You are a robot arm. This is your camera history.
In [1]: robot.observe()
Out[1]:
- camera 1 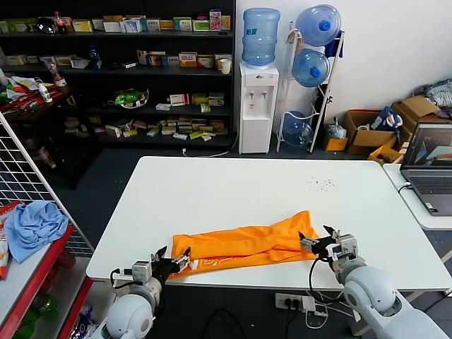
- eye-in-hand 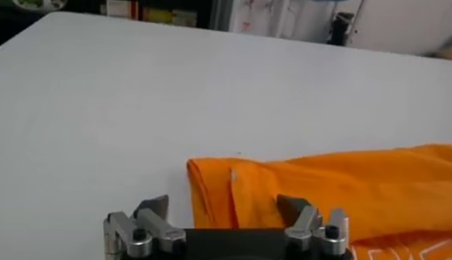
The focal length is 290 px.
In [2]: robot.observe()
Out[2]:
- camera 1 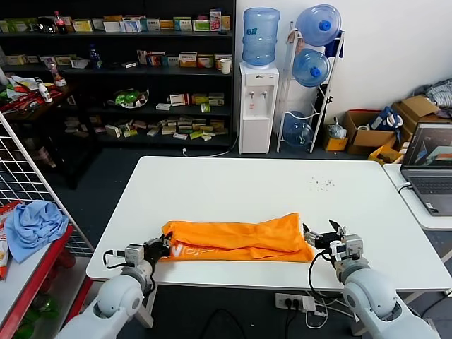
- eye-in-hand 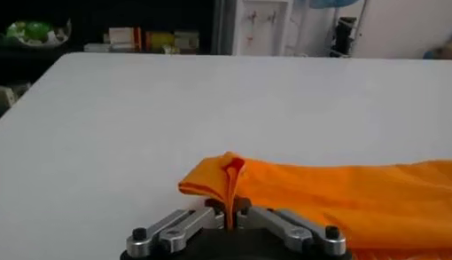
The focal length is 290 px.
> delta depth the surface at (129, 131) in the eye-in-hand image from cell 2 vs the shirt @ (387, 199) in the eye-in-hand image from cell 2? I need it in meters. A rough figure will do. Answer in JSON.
{"value_m": 0.07}
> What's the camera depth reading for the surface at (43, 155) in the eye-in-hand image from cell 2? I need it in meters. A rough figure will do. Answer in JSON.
{"value_m": 0.30}
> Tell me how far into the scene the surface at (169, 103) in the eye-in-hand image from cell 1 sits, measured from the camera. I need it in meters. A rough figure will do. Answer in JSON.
{"value_m": 0.36}
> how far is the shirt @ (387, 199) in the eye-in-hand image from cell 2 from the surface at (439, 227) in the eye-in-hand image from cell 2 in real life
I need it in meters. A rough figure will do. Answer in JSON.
{"value_m": 0.04}
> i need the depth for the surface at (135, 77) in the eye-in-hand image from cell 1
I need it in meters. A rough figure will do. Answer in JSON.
{"value_m": 0.40}
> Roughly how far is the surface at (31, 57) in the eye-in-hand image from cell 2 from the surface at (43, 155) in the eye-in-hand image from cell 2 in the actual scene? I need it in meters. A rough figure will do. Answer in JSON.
{"value_m": 1.47}
